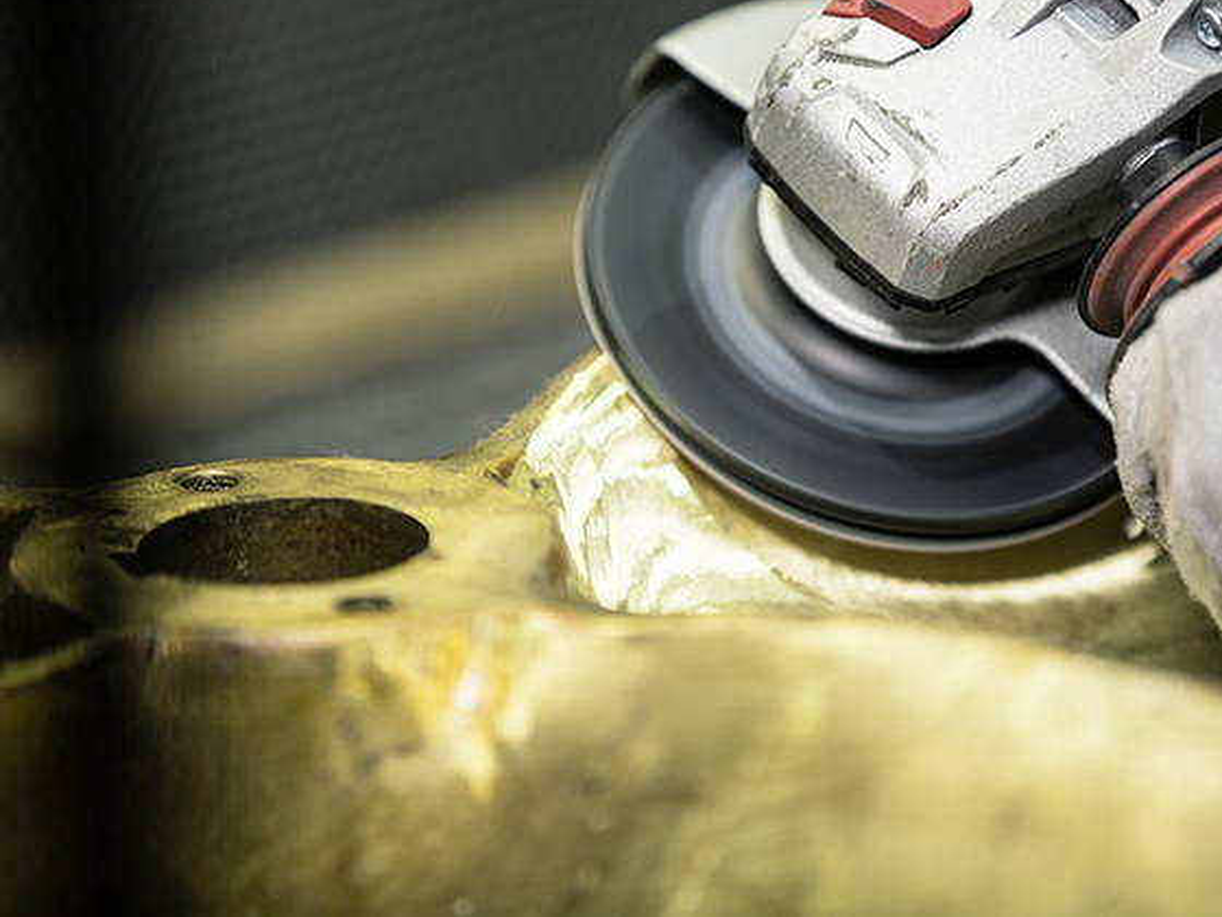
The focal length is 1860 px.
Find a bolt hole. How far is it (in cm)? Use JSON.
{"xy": [280, 542], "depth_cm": 33.5}
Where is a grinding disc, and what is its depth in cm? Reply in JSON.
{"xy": [806, 370], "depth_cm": 41.1}
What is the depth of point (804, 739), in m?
0.269
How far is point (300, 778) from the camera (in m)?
0.276
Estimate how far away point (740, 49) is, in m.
0.439
